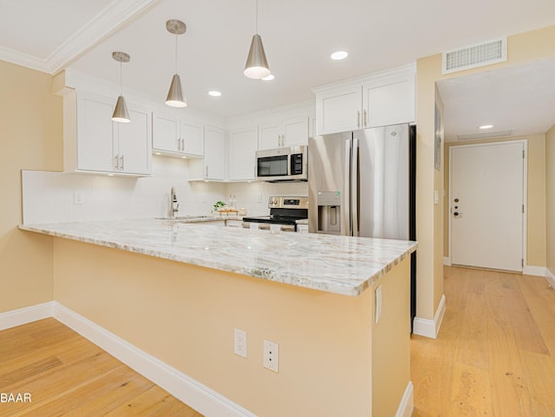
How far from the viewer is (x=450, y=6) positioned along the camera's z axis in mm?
1955

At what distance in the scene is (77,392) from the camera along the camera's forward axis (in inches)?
69.1

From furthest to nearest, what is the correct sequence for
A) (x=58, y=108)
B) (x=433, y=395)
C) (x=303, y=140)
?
(x=303, y=140) → (x=58, y=108) → (x=433, y=395)

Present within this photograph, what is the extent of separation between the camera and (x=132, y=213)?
361 centimetres

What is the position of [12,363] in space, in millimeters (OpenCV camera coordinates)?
(-1867, 1090, 2053)

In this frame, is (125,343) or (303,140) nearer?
(125,343)

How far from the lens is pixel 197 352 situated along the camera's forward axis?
1.62m

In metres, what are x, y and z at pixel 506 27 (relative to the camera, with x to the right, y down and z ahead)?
(1.62, -1.28, 2.22)

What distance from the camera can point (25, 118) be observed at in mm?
2714

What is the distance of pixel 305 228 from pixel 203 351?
2102 millimetres

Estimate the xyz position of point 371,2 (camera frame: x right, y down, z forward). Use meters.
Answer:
(0.58, -1.28, 1.91)

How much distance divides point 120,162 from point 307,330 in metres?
2.83

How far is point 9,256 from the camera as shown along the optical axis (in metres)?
2.65

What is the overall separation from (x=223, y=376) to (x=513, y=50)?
116 inches

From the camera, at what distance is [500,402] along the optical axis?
1796 mm

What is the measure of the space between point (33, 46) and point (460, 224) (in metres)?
6.11

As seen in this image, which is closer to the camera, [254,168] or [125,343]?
[125,343]

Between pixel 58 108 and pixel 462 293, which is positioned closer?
pixel 58 108

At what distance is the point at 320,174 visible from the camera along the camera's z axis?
299 centimetres

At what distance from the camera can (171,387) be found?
1.74 metres

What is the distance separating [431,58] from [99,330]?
348 cm

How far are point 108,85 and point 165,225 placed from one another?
66.9 inches

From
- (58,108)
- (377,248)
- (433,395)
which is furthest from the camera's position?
(58,108)
